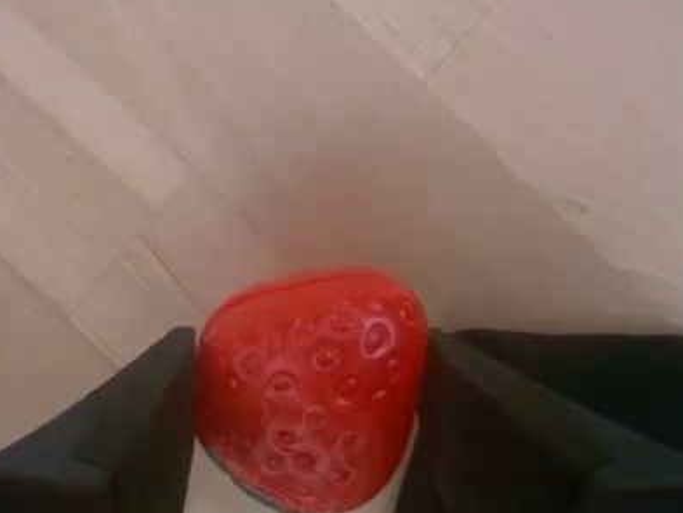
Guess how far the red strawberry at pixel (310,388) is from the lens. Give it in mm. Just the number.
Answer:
92
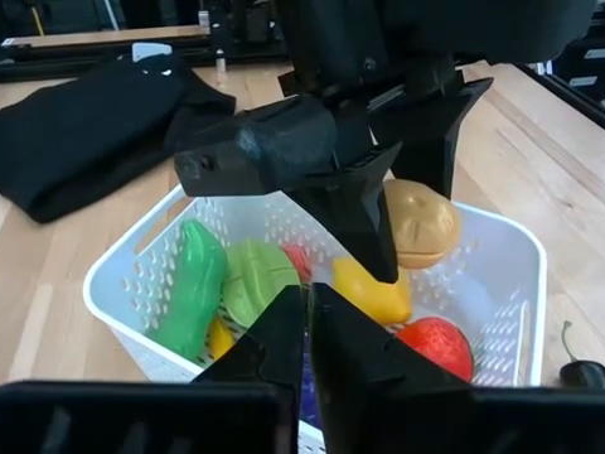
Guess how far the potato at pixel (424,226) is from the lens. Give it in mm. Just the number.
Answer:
185
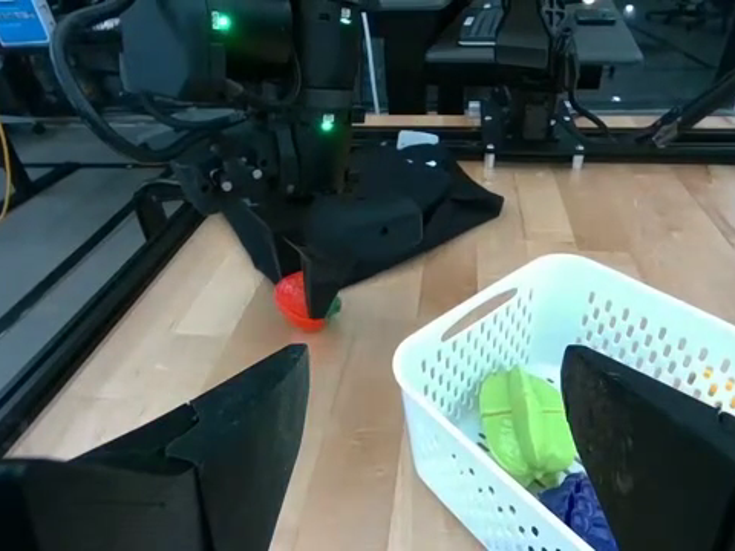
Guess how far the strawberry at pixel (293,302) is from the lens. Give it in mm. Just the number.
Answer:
366
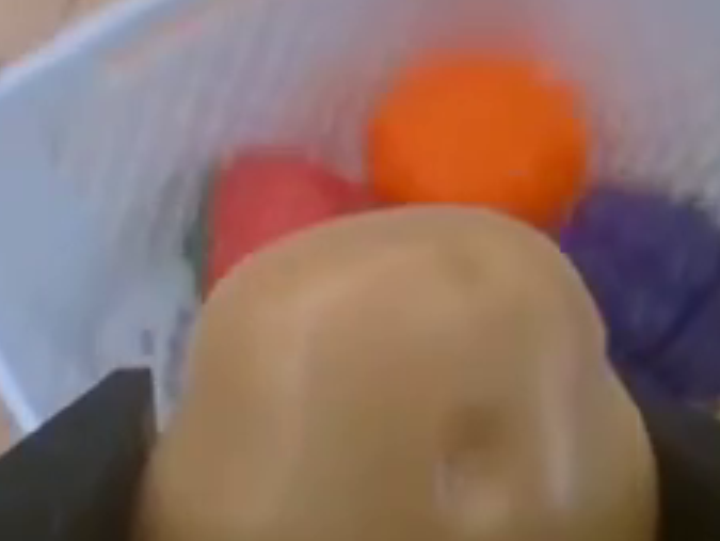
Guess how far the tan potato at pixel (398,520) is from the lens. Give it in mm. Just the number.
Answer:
76
